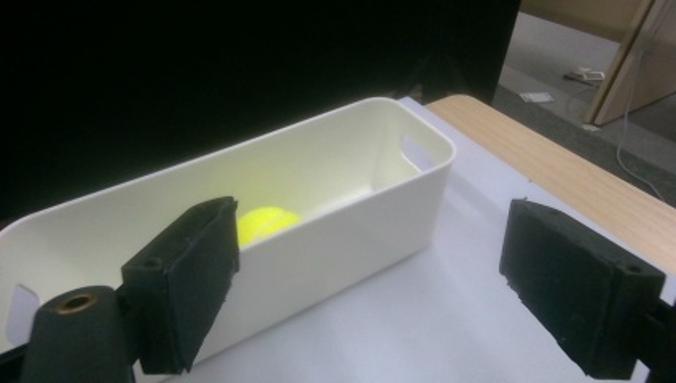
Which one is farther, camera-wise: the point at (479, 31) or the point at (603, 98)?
the point at (603, 98)

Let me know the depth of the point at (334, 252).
roughly 221 mm

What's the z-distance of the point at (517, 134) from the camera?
roughly 429 mm

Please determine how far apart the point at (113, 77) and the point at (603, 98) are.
roughly 1786 mm

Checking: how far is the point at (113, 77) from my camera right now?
roughly 949 mm

